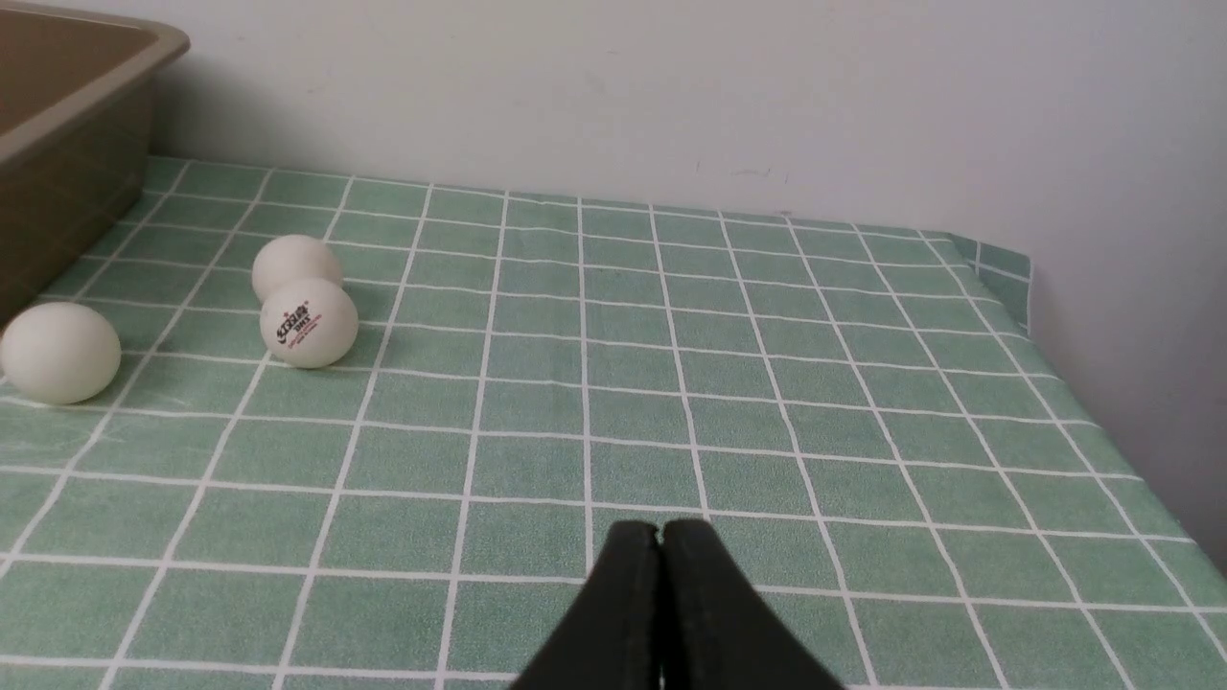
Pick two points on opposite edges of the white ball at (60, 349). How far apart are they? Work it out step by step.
Actual size ≈ 3.9 cm
Opposite edges: (60, 302), (60, 403)
Size in pixels = 403 - 302 = 101 px
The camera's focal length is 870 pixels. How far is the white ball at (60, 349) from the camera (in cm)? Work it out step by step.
Depth = focal length × actual size / size in pixels = 870 × 3.9 / 101 = 33.6 cm
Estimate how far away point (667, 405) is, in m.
0.40
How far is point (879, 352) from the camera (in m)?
0.46
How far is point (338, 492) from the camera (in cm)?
32.6
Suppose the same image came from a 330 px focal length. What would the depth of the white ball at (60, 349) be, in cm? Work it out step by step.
Depth = focal length × actual size / size in pixels = 330 × 3.9 / 101 = 12.7 cm
